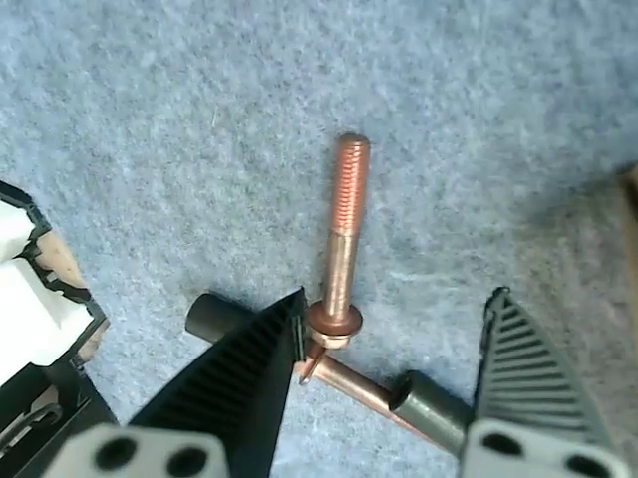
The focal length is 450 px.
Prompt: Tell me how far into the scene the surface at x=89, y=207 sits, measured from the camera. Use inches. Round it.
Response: Roughly 8 inches

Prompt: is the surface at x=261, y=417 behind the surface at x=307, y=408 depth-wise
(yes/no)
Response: No

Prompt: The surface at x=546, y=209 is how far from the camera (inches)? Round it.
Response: Roughly 5 inches

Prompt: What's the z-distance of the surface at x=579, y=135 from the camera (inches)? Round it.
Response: Roughly 4 inches

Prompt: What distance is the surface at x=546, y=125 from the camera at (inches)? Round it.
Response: Roughly 4 inches

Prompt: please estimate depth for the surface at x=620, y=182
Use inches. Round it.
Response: Roughly 4 inches

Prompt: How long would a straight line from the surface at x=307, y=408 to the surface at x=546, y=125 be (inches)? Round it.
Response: Roughly 6 inches

